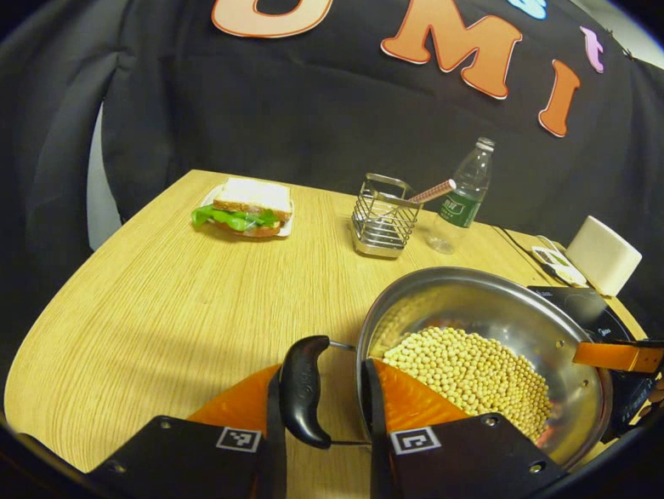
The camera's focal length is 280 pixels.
The range from the camera to the wooden table at 163,307 is 8.7 inches.
Measured from the camera, pixel 97,312 is 7.2 inches away.
The camera is separated from pixel 536,163 by 24.3 inches.
Looking at pixel 330,333 and pixel 315,186, the one further back is pixel 315,186.
The camera is separated from pixel 267,128 by 21.8 inches.
